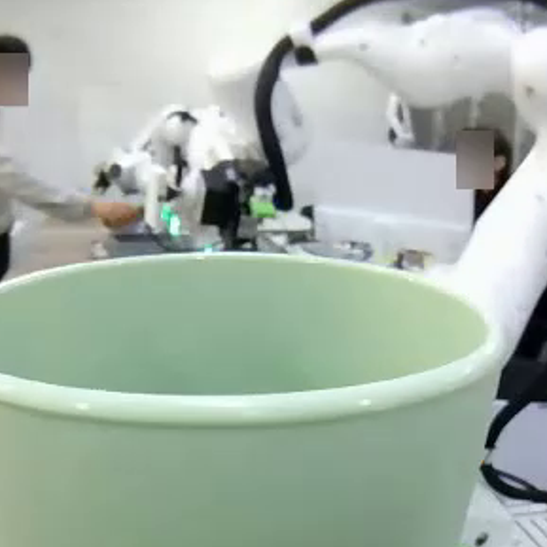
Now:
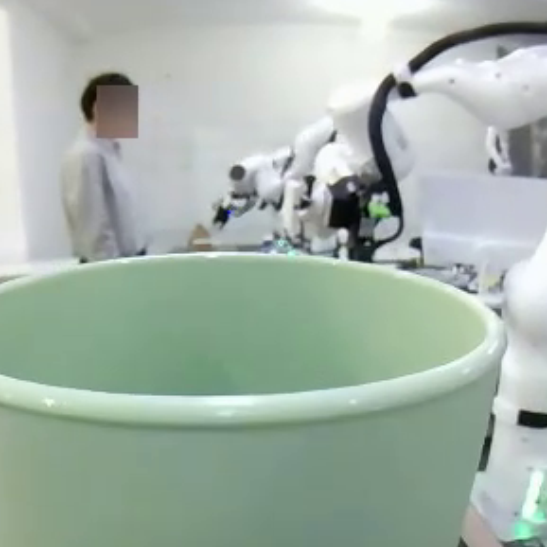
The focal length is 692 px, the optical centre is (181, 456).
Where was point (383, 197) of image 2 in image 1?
[268, 191]
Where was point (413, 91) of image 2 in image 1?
[314, 57]
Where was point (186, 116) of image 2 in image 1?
[71, 77]
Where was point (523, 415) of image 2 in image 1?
hidden
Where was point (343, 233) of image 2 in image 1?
[218, 230]
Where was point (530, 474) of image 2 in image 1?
hidden
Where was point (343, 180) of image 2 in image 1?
[222, 165]
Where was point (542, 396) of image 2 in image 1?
hidden
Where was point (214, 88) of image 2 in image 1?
[102, 47]
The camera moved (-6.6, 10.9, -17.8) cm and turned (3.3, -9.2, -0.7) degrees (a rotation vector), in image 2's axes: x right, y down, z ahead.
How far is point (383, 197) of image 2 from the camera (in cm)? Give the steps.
Same point in image 1: (268, 191)
Lens distortion: too large to triangulate
Depth ≈ 89.0 cm
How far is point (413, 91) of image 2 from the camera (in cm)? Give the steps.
Same point in image 1: (314, 57)
Lens distortion: too large to triangulate
Depth ≈ 91.9 cm
